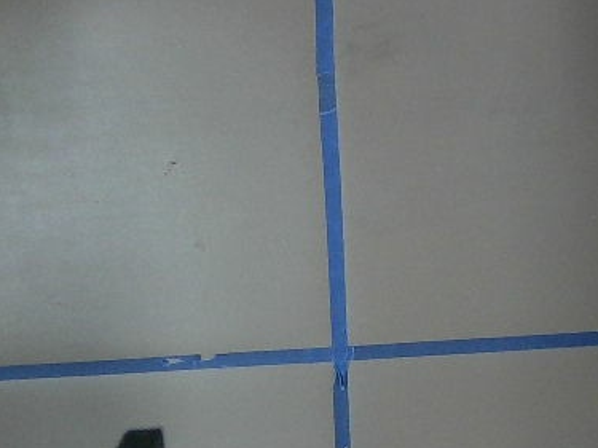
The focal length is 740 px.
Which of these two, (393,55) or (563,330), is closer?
(393,55)

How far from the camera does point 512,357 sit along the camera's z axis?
1.546 feet

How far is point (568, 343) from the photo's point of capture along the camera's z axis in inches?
18.40

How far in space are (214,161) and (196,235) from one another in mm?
47

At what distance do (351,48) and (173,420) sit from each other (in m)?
0.26

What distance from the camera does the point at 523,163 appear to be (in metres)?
0.43

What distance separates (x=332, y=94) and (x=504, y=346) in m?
0.19

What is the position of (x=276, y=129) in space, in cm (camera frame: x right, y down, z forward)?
(-1.3, -5.5, 43.0)

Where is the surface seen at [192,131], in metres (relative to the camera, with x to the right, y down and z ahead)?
(-0.062, -0.054, 0.431)

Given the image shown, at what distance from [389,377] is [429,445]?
0.06m

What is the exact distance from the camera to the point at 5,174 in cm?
44.2

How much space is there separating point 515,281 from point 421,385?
9.0 centimetres

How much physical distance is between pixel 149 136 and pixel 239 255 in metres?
0.09

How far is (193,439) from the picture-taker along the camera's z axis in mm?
493

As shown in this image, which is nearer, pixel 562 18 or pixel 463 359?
pixel 562 18

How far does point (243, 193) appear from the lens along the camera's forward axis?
17.40 inches

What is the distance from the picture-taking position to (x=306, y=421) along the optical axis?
1.600ft

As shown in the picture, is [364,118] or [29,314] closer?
[364,118]

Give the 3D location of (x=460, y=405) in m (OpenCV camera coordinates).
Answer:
(0.104, 0.117, 0.482)

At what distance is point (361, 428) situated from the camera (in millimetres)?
489

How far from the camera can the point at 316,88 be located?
422 millimetres
